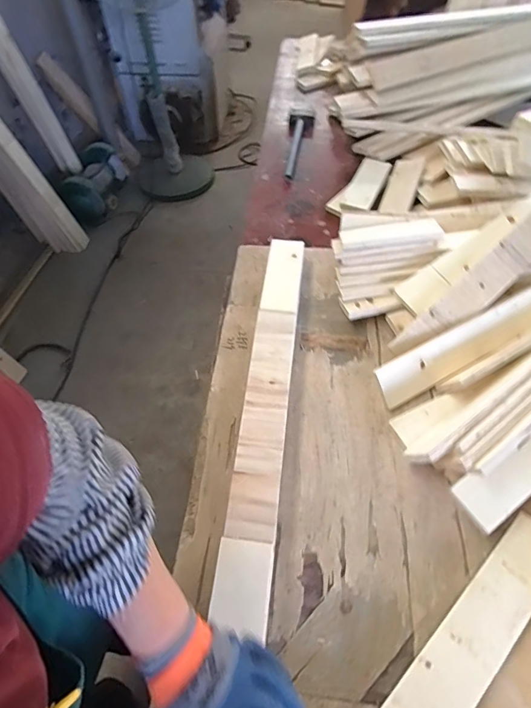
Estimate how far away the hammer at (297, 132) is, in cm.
118.8
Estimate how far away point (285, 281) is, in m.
0.84
